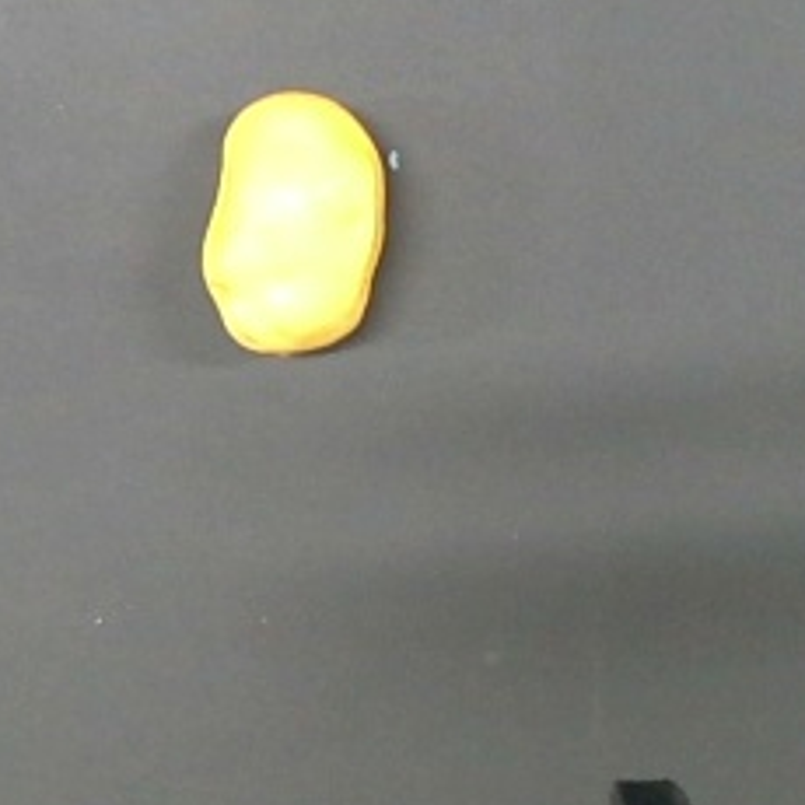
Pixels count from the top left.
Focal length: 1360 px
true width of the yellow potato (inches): 2.3
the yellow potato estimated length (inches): 3.5
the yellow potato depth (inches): 18.2
